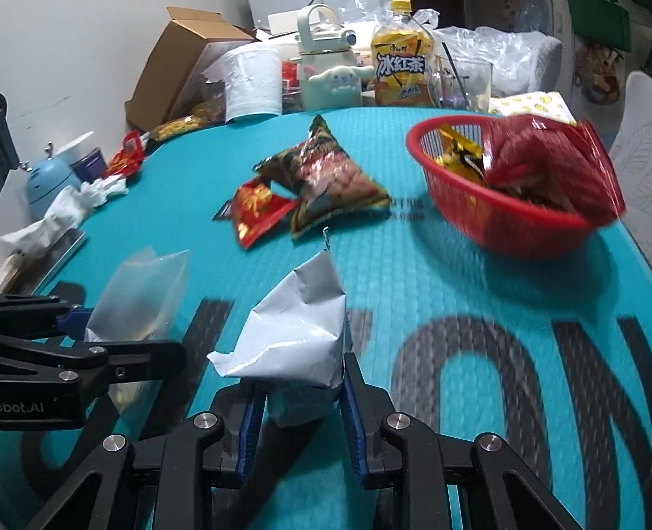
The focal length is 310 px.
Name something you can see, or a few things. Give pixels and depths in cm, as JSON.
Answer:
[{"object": "white-and-silver packet", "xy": [293, 330], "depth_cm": 10.1}]

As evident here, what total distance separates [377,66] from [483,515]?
0.486 m

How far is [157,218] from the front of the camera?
28.5 cm

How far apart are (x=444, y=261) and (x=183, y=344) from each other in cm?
17.5

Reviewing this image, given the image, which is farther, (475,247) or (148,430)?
(475,247)

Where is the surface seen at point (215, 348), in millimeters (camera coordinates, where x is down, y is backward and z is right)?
(48, -165, -63)

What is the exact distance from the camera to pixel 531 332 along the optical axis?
0.149 m

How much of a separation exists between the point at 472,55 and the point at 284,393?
87.3 cm

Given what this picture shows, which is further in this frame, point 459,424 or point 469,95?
point 469,95

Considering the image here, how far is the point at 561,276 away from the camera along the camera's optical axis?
0.175 metres

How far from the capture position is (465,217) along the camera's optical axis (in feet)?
0.601

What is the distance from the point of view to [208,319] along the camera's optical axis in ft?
0.595

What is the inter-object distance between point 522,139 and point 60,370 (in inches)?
9.44

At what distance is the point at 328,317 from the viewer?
0.106m

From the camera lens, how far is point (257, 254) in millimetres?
222

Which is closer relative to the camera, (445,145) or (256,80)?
(445,145)

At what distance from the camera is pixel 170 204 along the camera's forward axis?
0.983 ft

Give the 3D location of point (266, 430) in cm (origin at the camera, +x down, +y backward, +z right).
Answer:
(7.7, -12.7, -2.7)
